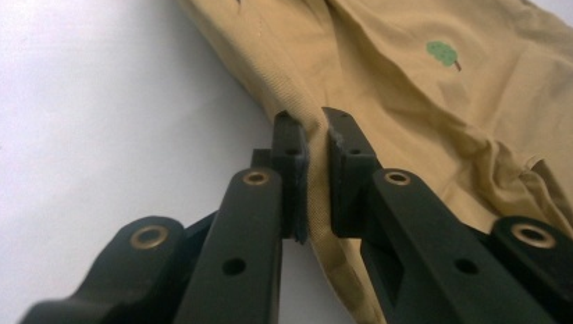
(1) Does the green tree at (x=441, y=53) appear deeper in the image than the surface at (x=543, y=13)? (Y/N)
Solution: N
(2) Does the surface at (x=529, y=68) appear deeper in the image than the surface at (x=251, y=102)? (Y/N)
Solution: Y
(3) Does the surface at (x=91, y=237) appear deeper in the image than the surface at (x=334, y=142)? (Y/N)
Solution: Y
(4) Does the surface at (x=444, y=184) appear deeper in the image than the surface at (x=559, y=168)? (Y/N)
Solution: N
(5) Estimate the distance that separates the green tree at (x=441, y=53) and the surface at (x=91, y=237). (in cm) Round it. Leave out the unit.
Solution: 24
(6) Based on this photo, what's the distance between the surface at (x=543, y=13) and the surface at (x=444, y=184), in cm? Round it. Leave out the unit.
Solution: 20
